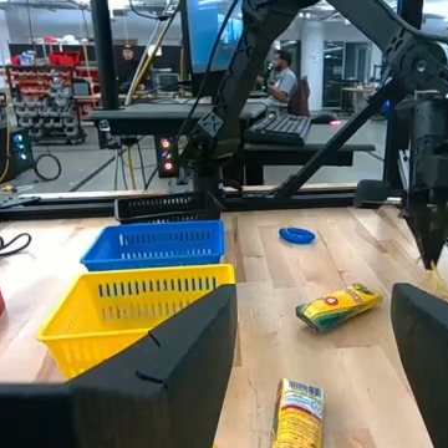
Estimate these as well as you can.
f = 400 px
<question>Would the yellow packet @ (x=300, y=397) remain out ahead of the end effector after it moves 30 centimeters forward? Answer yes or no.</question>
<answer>No.</answer>
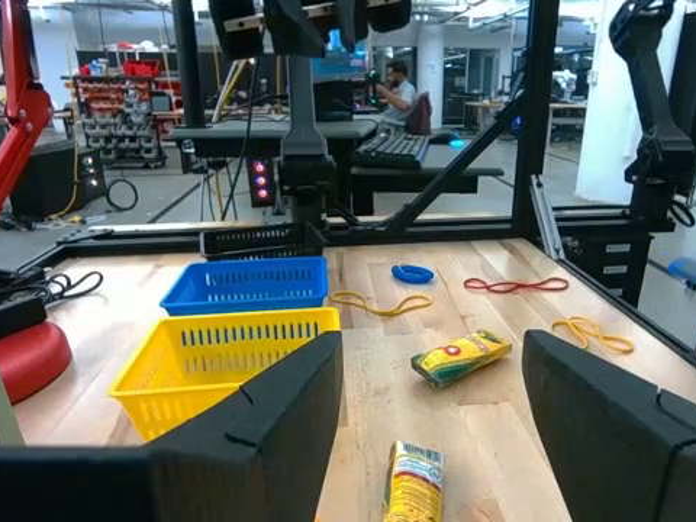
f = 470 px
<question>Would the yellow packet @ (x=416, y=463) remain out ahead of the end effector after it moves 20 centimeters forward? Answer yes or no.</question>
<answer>No.</answer>
